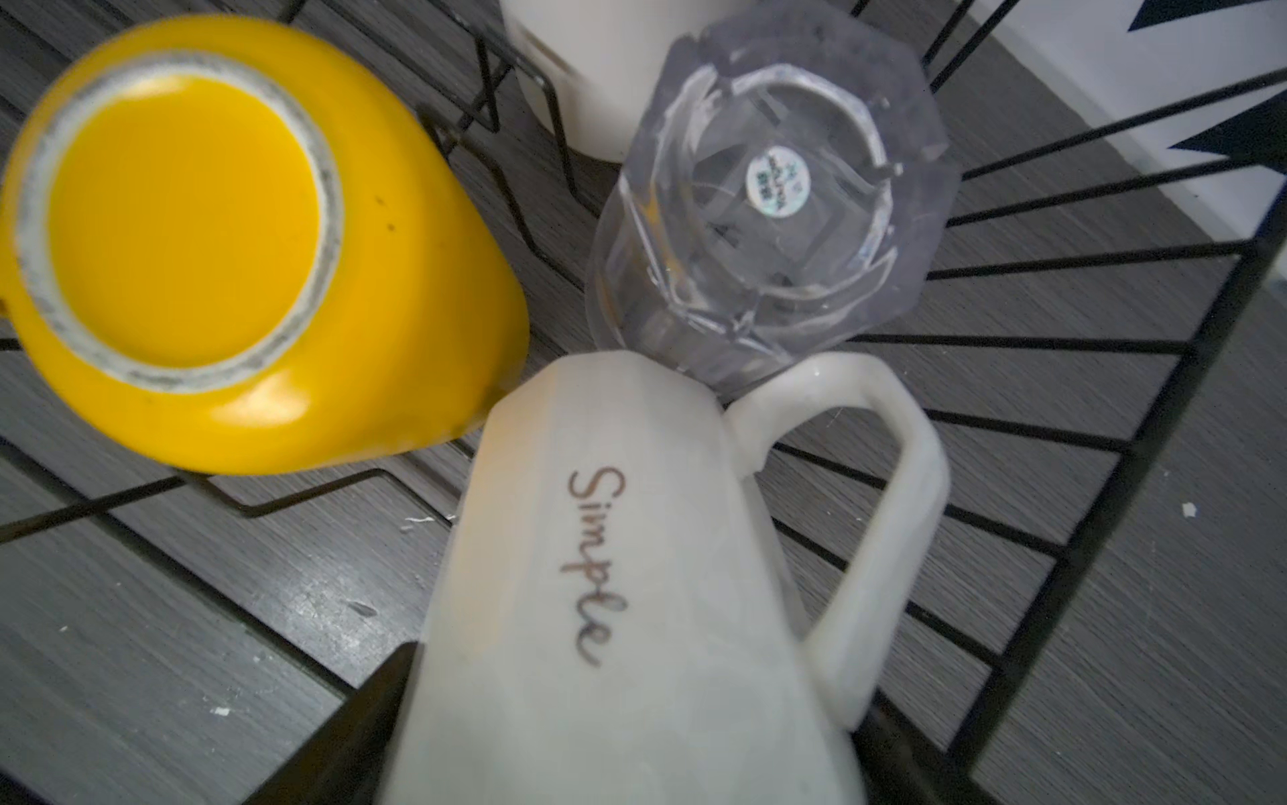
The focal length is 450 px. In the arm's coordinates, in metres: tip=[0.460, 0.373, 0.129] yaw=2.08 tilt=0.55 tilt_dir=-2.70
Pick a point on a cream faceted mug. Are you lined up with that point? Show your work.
Cream faceted mug: pixel (613, 594)
Going straight down, the gripper lands at: (613, 549)
Error right in the image ≈ -0.002 m
Error up in the image ≈ 0.023 m (measured in the arm's xy plane; from this camera angle, the point appears below the landing spot)
Image right, in the arm's axes = (cos(yaw), sin(yaw)) = (cos(2.08), sin(2.08)) = (-0.487, 0.873)
Image up, in the arm's axes = (-sin(yaw), cos(yaw)) = (-0.873, -0.487)
Move = error right · image right + error up · image up = -0.002 · (-0.487, 0.873) + 0.023 · (-0.873, -0.487) = (-0.019, -0.013) m
Target = tip + move = (0.460, 0.373) + (-0.019, -0.013) = (0.441, 0.360) m
Distance to move = √((-0.019)² + (-0.013)²) = 0.023 m
Lined up (within 0.02 m)? 0.023 ≥ 0.02, so no
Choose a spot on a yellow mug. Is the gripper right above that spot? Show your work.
Yellow mug: pixel (208, 237)
Going straight down, the gripper lands at: (613, 549)
Error right in the image ≈ -0.063 m
Error up in the image ≈ 0.071 m
Image right, in the arm's axes = (cos(yaw), sin(yaw)) = (cos(2.08), sin(2.08)) = (-0.487, 0.873)
Image up, in the arm's axes = (-sin(yaw), cos(yaw)) = (-0.873, -0.487)
Move = error right · image right + error up · image up = -0.063 · (-0.487, 0.873) + 0.071 · (-0.873, -0.487) = (-0.031, -0.090) m
Target = tip + move = (0.460, 0.373) + (-0.031, -0.090) = (0.429, 0.283) m
Distance to move = √((-0.031)² + (-0.090)²) = 0.095 m
Lined up (within 0.02 m)? 0.095 ≥ 0.02, so no
